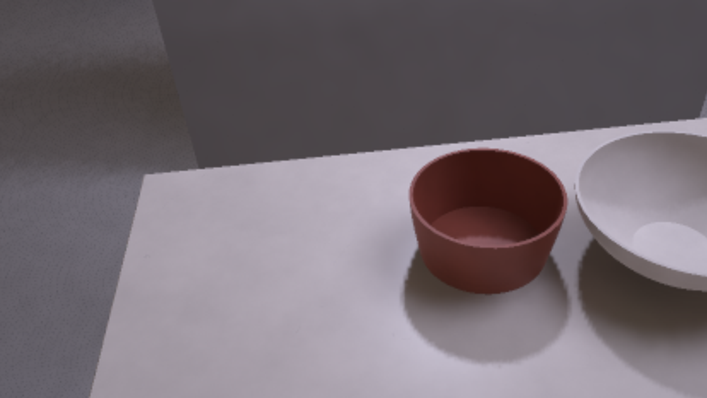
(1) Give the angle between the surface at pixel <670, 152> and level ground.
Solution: roughly 60°
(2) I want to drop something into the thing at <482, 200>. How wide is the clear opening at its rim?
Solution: roughly 13.6 cm
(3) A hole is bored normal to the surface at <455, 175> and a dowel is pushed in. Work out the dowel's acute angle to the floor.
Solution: roughly 8°
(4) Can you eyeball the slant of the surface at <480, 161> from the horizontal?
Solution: roughly 84°
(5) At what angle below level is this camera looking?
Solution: roughly 40°
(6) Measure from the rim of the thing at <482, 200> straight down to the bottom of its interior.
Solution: roughly 6.5 cm
